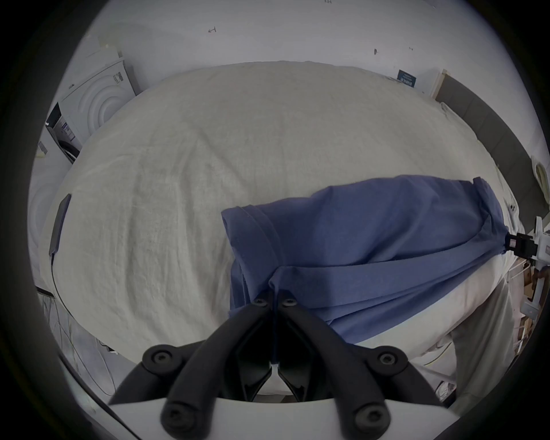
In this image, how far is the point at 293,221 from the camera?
0.147 m

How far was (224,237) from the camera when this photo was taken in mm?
145

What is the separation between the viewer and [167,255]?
0.444 ft

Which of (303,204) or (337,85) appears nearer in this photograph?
(303,204)

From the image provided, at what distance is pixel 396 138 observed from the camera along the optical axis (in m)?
0.227

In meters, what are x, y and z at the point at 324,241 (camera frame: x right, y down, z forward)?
(0.045, 0.019, 0.144)

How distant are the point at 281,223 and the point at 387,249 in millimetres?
111

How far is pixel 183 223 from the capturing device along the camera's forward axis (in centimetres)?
15.1

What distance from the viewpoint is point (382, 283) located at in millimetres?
124

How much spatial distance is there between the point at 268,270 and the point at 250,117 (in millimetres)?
243

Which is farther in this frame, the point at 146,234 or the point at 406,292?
the point at 146,234

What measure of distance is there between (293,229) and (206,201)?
0.309 ft

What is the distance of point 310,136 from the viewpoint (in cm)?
21.1

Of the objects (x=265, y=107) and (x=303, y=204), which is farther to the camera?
(x=265, y=107)

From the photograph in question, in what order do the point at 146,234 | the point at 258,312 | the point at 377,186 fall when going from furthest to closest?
the point at 377,186 → the point at 146,234 → the point at 258,312

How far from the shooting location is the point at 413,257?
0.139 metres

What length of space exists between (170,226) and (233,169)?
9.7cm

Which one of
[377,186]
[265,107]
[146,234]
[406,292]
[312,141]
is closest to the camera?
[406,292]

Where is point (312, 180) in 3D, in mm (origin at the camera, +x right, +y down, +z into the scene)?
(42, -44, 174)

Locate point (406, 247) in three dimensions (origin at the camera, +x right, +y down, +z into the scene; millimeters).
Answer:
(144, 30, 140)

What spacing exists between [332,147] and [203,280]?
22.0cm

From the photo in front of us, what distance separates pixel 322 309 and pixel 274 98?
362mm

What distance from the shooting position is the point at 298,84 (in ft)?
1.054
